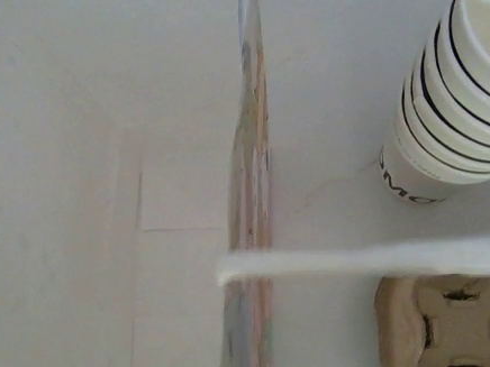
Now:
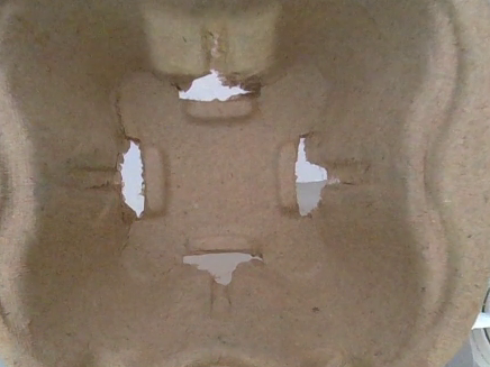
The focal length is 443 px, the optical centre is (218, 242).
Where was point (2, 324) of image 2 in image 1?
moved
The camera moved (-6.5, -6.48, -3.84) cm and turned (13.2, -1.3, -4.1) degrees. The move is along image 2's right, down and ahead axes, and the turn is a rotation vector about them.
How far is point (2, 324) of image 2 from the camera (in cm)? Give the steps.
In image 1: it moved, so can't triangulate
Estimated depth ≈ 8.6 cm
